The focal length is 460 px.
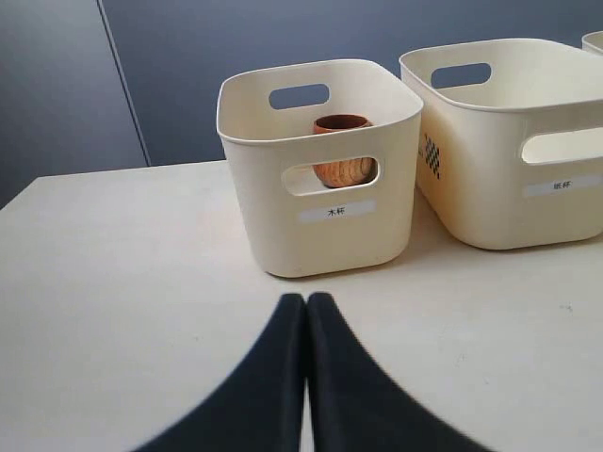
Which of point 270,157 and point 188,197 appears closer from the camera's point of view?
point 270,157

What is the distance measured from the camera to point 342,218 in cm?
41.8

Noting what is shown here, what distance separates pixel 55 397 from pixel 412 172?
34.4 centimetres

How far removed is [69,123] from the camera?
3.322 feet

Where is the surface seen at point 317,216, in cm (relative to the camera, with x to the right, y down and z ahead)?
(1.5, 1.0, 41.4)

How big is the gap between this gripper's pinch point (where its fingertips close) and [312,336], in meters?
0.02

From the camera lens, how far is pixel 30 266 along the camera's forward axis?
1.701 feet

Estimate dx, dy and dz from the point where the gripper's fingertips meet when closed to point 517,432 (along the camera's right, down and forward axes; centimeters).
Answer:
(13.5, 11.1, 17.5)

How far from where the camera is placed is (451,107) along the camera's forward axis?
0.42 metres

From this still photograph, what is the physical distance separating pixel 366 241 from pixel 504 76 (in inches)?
13.72

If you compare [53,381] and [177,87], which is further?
[177,87]

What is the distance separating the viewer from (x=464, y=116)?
1.326 feet

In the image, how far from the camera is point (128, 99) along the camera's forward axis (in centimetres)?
101.1

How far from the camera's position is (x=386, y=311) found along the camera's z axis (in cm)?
40.5

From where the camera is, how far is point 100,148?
3.423ft

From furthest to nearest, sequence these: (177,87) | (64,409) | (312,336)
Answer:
1. (177,87)
2. (64,409)
3. (312,336)

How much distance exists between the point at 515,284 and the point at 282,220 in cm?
21.6

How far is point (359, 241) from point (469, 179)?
117 millimetres

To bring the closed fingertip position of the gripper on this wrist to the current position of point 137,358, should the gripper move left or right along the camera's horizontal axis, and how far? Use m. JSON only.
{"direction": "left", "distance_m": 0.136}

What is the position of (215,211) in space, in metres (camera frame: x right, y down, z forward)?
(-0.108, 0.008, 0.593)

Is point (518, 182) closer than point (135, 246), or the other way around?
point (518, 182)

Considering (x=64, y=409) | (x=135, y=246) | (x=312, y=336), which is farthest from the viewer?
(x=135, y=246)

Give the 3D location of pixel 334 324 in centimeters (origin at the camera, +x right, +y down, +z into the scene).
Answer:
(0.8, 2.7, 10.4)

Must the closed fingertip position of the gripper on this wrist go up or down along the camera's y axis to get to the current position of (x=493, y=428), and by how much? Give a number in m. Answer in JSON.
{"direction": "down", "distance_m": 0.111}

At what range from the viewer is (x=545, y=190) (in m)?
0.42

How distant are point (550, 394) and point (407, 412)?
309 mm

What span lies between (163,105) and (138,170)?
13.43 inches
